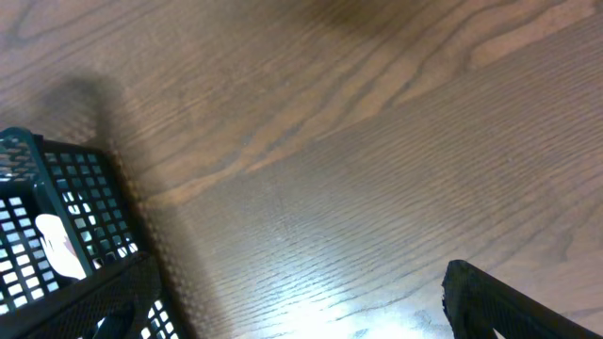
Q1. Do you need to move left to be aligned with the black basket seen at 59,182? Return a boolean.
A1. true

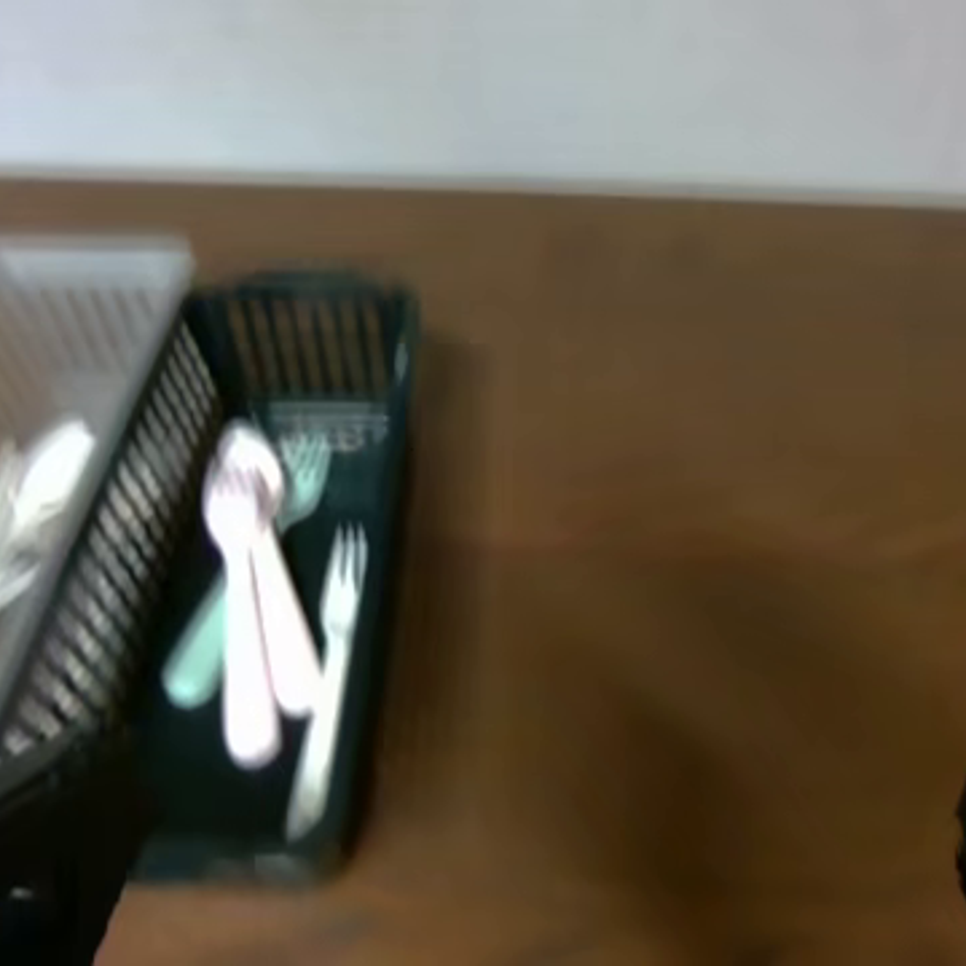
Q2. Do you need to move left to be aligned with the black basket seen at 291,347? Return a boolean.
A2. true

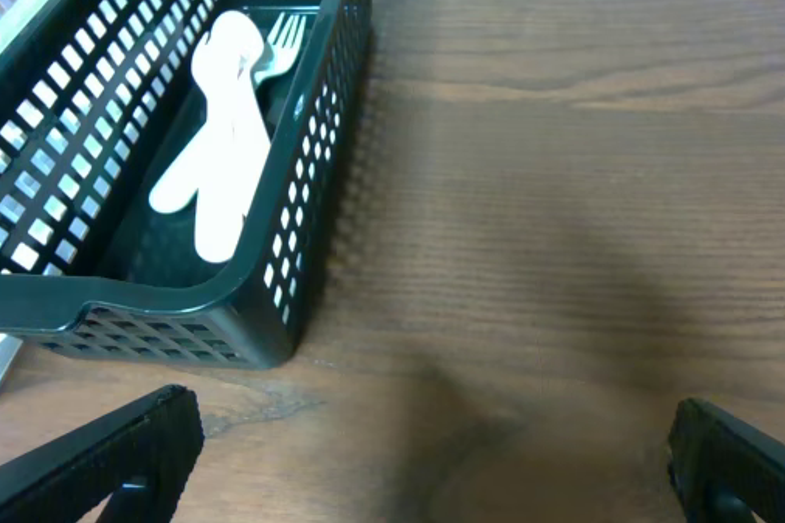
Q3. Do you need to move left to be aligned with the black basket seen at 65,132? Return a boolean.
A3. true

